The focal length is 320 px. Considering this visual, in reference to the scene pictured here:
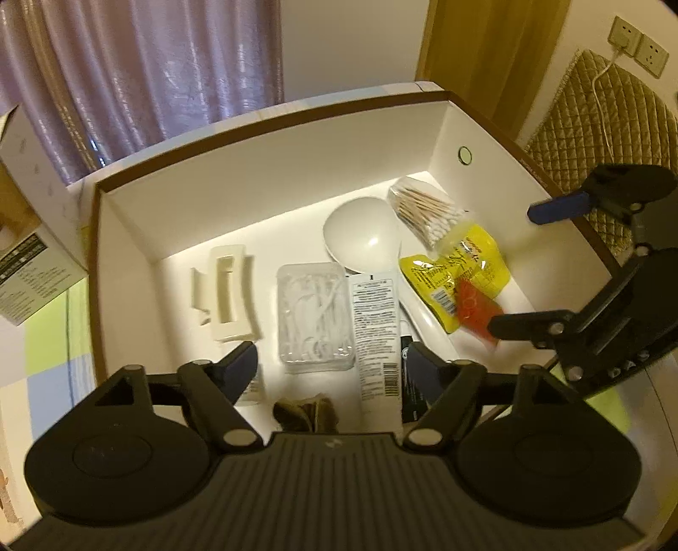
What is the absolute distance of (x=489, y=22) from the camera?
1.412 ft

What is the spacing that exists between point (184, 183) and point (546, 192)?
0.297 meters

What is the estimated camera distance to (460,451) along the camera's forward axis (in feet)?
0.169

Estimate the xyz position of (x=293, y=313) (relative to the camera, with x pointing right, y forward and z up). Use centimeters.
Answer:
(-3.0, 23.5, -3.7)

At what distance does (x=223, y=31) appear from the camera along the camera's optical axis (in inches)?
34.70

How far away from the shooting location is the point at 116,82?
0.811 m

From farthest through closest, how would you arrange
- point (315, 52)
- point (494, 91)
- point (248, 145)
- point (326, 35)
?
1. point (315, 52)
2. point (326, 35)
3. point (494, 91)
4. point (248, 145)

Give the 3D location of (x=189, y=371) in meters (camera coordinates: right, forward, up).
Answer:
(-0.045, 0.087, -0.033)

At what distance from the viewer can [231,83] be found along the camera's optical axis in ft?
3.591

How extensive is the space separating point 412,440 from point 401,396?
17.9 centimetres

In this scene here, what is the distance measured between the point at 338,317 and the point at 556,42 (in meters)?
0.932

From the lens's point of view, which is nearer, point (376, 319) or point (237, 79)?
point (376, 319)

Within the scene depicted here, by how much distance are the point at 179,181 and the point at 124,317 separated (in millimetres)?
110

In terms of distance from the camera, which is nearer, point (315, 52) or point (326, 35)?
point (326, 35)

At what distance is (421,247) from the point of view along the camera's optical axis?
0.979ft

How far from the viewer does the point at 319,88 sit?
2.950ft

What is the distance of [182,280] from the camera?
268mm
